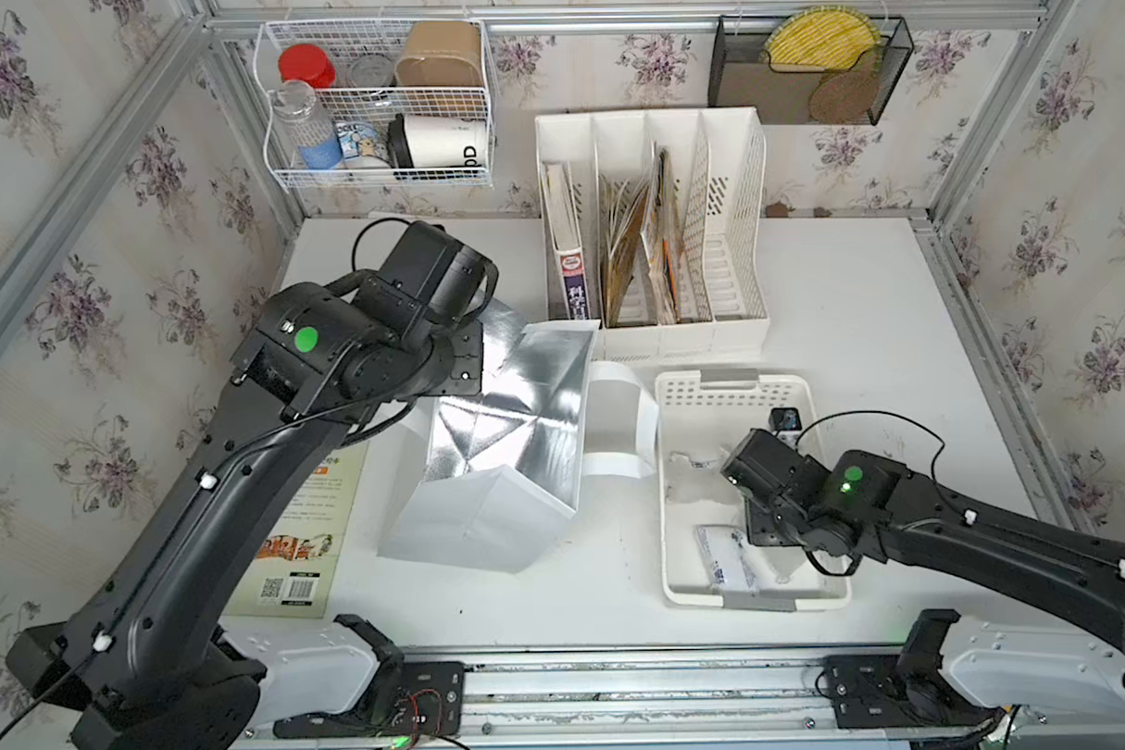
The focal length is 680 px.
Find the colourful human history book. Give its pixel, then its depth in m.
(665, 268), 0.912 m
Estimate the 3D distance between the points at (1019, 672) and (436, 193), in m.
1.051
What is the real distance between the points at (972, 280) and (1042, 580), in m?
0.828
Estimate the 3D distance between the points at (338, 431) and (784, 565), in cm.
63.5
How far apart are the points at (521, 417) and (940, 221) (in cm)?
86.1
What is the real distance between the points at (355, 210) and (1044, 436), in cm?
119.9
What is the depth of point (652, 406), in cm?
78.0
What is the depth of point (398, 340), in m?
0.446
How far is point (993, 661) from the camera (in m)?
0.604
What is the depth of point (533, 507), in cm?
65.1
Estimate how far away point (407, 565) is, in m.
0.829
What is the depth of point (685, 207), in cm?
112.7
